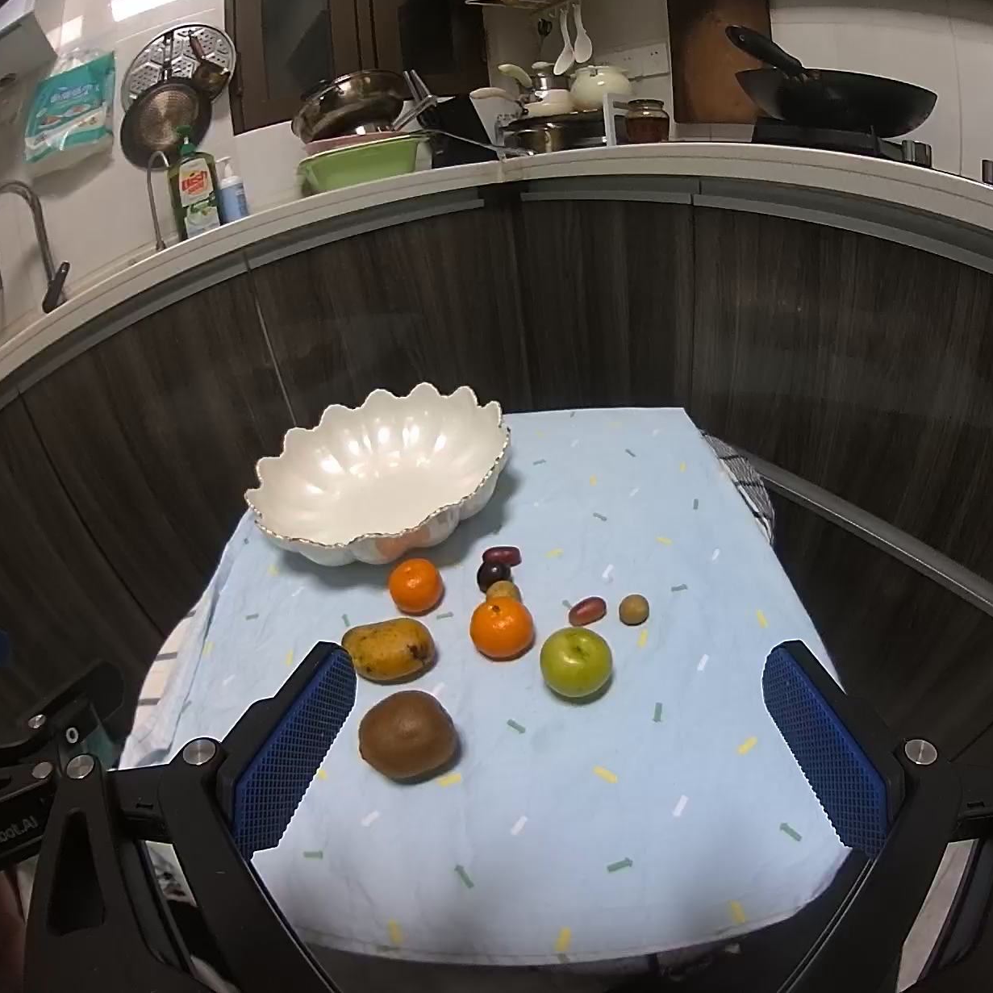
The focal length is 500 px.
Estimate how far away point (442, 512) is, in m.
0.40
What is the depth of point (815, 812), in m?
0.23
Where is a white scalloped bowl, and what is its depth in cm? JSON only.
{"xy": [369, 485], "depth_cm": 54.3}
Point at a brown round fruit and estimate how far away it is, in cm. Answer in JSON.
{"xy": [405, 732], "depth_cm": 26.2}
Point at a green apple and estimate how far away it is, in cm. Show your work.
Pixel: (575, 659)
Edge pixels: (540, 662), (611, 662)
Size in the image = 611 - 540 = 71 px
True size ≈ 4.6 cm
Depth = focal length · true size / size in the image = 500 · 4.6 / 71 = 32.4 cm
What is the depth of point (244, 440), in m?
0.64
